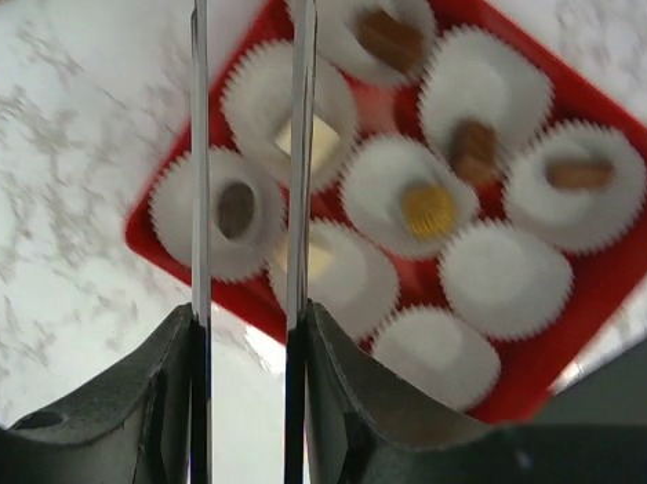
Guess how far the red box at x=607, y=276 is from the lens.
306 mm
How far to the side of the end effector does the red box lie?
203 mm right
